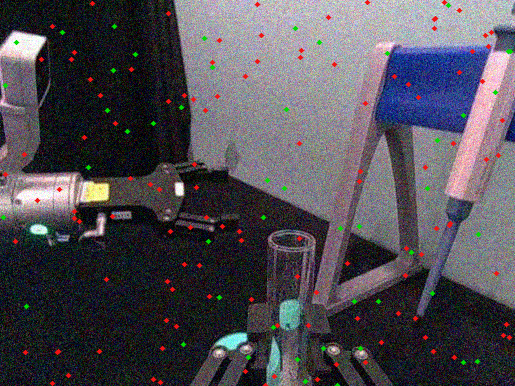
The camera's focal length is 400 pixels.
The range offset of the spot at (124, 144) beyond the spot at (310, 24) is 16.0 inches.
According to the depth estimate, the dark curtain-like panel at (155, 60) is 37.3 inches from the camera.
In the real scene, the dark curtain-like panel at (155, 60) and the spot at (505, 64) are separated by 33.0 inches, point to point.
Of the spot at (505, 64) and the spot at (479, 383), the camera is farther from the spot at (479, 383).
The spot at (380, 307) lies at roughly 16.9 inches from the camera.
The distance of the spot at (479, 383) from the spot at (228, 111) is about 26.6 inches.
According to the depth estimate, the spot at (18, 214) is 14.0 inches from the camera.
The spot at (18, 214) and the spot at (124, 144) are 26.2 inches apart.
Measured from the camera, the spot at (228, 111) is 33.7 inches away.
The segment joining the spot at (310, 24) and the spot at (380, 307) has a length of 16.4 inches.
